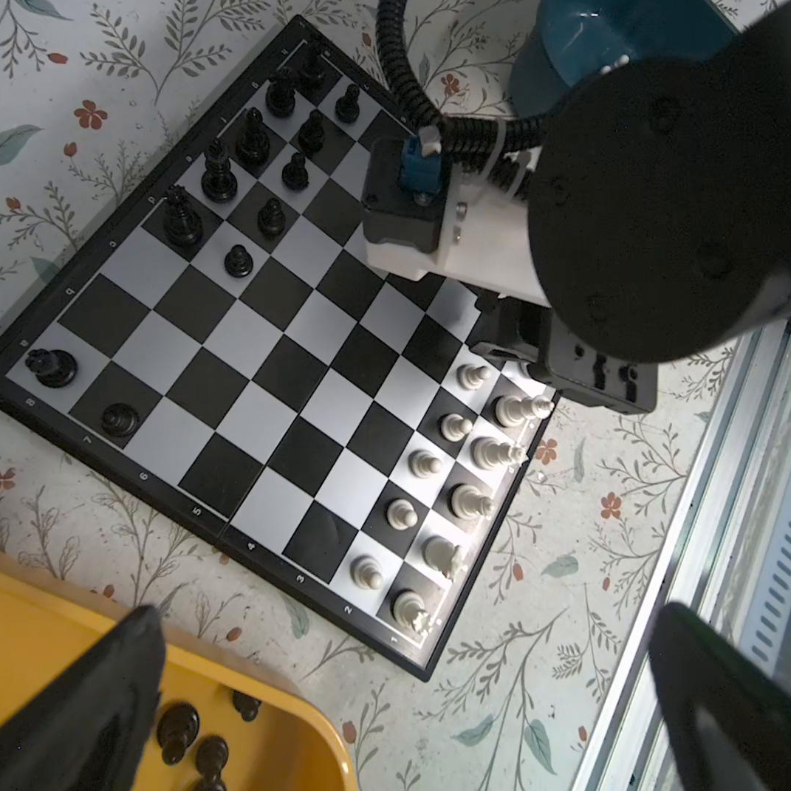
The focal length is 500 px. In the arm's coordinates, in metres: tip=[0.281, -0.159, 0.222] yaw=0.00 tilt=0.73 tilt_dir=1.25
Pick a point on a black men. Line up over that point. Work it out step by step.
Black men: at (249, 141)
Where the gripper would land: (305, 523)
Gap right in the picture ≈ -0.042 m
Gap up in the picture ≈ 0.207 m
Picture right, in the arm's axes = (cos(yaw), sin(yaw)) = (cos(0.00), sin(0.00)) = (1.000, 0.000)
Picture up, in the arm's axes = (-sin(yaw), cos(yaw)) = (0.000, 1.000)
Move = gap right · picture right + gap up · picture up = -0.042 · (1.000, 0.000) + 0.207 · (0.000, 1.000) = (-0.042, 0.207) m
Target = tip + move = (0.281, -0.159) + (-0.042, 0.207) = (0.239, 0.048) m
Distance to move = √((-0.042)² + 0.207²) = 0.211 m
Already lined up (within 0.02 m)? 0.211 ≥ 0.02, so no
